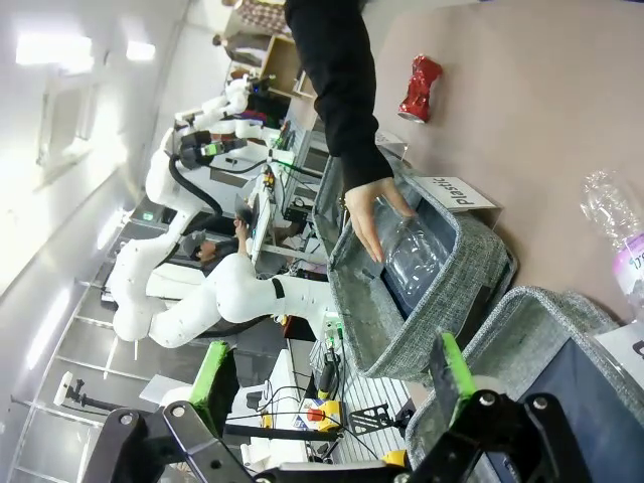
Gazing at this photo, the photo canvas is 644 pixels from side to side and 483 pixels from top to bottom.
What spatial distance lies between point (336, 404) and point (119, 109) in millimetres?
3892

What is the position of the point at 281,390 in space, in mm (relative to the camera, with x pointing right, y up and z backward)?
(-137, -473, -1148)

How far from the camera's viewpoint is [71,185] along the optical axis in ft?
9.21

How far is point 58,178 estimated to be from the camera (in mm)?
2538

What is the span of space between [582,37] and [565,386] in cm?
38.3

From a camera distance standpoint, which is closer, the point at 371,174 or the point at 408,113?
the point at 371,174

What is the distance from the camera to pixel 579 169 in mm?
305

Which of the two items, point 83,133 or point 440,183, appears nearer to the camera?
point 440,183

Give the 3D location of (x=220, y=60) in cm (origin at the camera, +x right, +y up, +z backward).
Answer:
(-146.1, 270.5, -465.3)

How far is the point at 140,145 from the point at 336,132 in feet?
15.53

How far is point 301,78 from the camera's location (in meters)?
2.29

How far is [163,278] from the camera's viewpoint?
3.72m

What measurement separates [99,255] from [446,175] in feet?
13.86

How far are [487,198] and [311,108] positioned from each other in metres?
1.96

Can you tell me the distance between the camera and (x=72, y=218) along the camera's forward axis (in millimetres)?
2977

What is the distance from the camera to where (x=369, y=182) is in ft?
1.65

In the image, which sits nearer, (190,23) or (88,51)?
(88,51)

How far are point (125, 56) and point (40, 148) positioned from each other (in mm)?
1610

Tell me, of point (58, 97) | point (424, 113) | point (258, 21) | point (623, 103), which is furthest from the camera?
point (258, 21)

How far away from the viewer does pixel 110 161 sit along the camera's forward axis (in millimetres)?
3543

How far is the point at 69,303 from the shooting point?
3.07 m

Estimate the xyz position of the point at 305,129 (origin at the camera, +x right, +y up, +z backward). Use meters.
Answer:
(-0.109, 0.767, -2.263)

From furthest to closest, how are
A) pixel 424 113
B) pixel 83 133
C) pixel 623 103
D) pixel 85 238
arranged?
pixel 85 238, pixel 83 133, pixel 424 113, pixel 623 103
